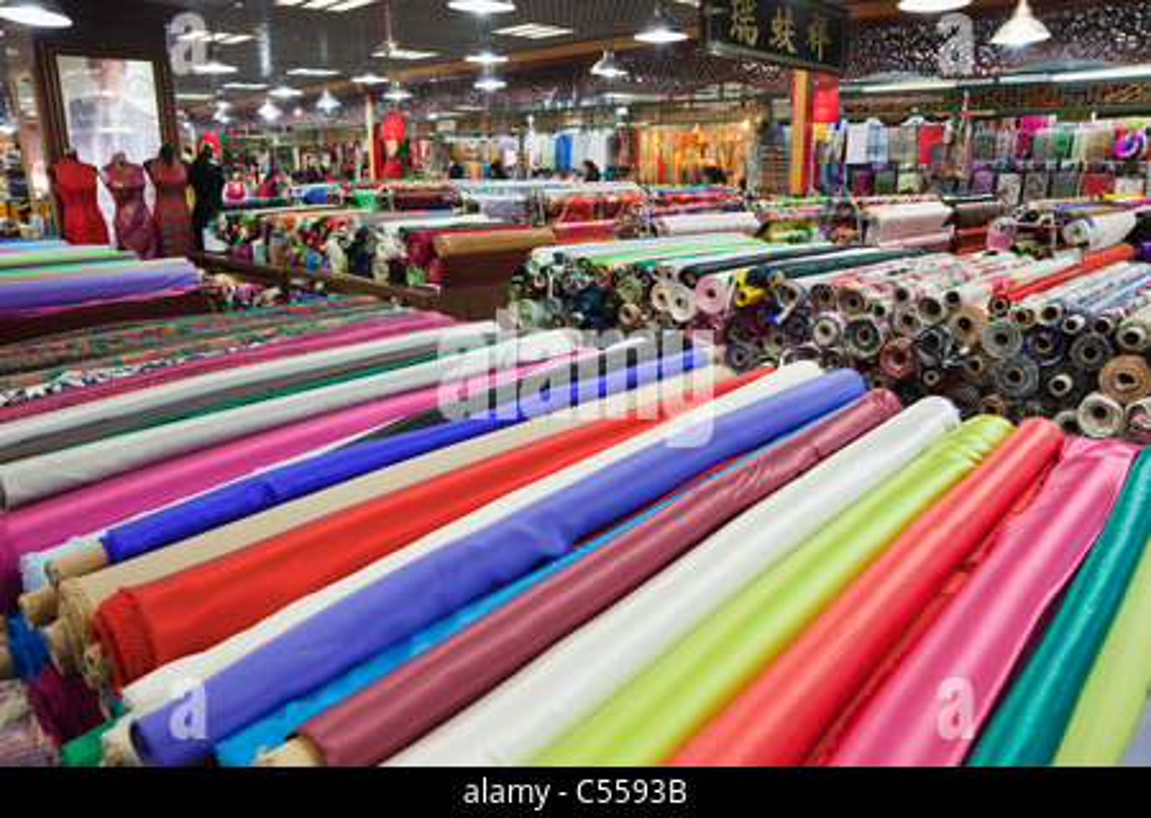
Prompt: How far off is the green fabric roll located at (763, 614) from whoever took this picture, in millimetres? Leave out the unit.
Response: 1194

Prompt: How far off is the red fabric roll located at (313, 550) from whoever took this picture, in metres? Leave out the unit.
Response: 1.290

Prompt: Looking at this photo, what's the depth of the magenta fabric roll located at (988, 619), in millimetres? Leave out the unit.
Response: 1179

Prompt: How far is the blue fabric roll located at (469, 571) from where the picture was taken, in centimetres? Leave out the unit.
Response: 128.4

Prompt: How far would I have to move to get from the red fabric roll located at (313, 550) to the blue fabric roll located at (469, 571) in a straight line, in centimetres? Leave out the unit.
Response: 20.9

